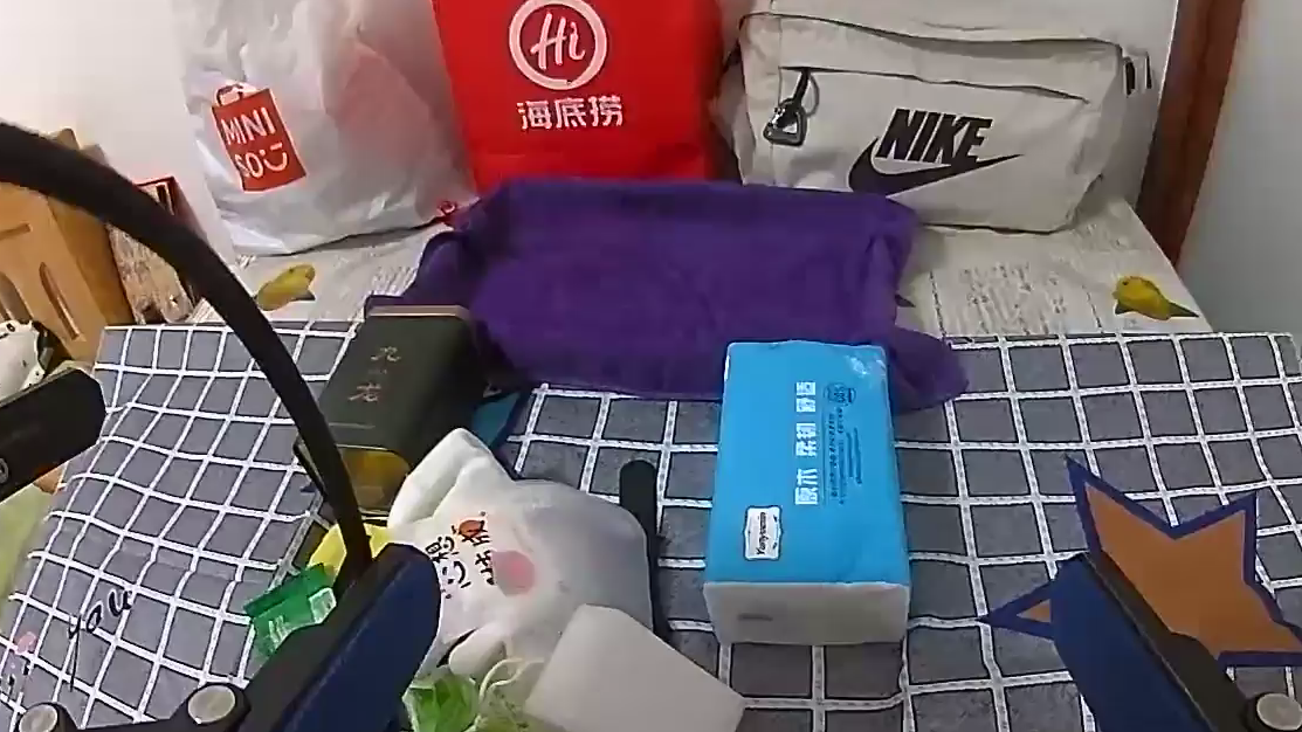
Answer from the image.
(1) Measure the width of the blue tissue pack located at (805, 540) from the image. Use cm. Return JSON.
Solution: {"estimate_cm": 8.4}
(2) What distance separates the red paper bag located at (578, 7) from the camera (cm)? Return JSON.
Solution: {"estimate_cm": 51.6}
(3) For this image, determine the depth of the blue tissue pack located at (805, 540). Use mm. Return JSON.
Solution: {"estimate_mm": 297}
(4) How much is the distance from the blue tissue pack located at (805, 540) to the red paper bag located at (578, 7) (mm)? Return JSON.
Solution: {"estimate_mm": 442}
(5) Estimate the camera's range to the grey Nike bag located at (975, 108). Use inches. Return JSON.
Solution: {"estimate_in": 21.3}
